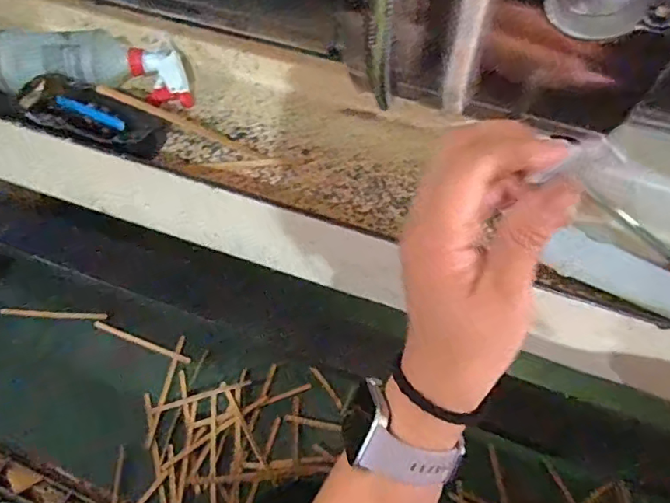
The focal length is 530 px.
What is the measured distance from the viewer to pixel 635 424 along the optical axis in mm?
807

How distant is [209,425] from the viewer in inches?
31.86

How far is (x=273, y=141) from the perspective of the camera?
0.588m

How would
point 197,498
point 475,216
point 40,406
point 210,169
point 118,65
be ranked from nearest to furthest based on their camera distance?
point 475,216 < point 210,169 < point 118,65 < point 197,498 < point 40,406

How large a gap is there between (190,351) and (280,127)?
44.3 centimetres

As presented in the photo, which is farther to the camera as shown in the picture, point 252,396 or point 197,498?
point 252,396

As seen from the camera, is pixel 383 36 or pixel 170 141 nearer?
pixel 383 36

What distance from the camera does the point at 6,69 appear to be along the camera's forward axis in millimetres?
573

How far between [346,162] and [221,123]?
153mm

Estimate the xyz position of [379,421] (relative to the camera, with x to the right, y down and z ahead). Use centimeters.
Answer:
(2.1, 8.3, 25.9)

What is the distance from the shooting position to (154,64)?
0.599 m

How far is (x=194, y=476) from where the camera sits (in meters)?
0.770

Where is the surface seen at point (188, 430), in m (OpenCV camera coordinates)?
(-0.224, 0.273, 0.804)

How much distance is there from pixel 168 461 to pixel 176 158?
0.467 metres

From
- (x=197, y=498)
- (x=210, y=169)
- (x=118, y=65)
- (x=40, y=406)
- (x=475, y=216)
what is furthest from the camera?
(x=40, y=406)

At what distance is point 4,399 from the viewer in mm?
834

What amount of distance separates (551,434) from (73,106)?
79.0 cm

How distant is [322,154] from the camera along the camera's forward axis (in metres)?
0.580

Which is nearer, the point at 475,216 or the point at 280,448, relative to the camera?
the point at 475,216

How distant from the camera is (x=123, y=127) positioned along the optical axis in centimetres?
57.2

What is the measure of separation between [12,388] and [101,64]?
0.562 metres

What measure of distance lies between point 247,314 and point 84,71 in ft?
1.473

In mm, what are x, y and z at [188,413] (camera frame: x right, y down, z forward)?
(-228, 251, 819)
